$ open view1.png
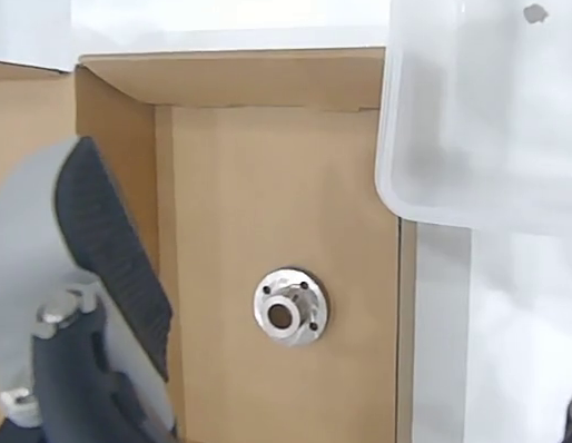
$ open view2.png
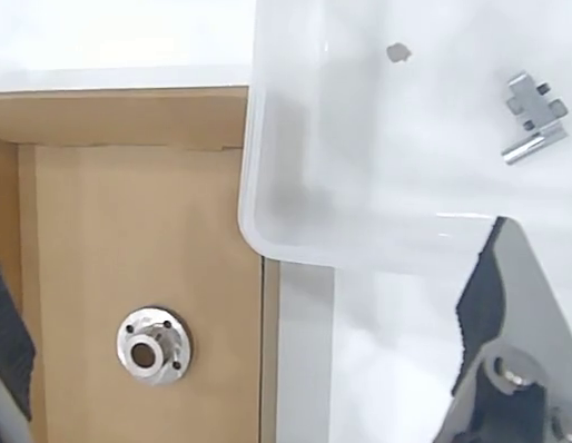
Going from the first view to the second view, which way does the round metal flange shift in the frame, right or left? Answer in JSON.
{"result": "left"}
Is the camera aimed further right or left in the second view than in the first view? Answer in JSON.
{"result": "right"}
